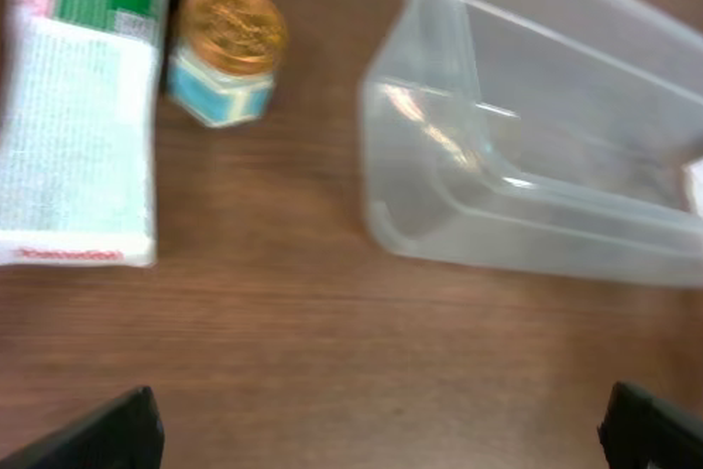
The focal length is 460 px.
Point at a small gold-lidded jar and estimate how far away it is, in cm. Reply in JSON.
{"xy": [233, 34], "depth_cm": 17.7}
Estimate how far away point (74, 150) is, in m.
0.153
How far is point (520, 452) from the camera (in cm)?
23.6
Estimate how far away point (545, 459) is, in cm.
24.2
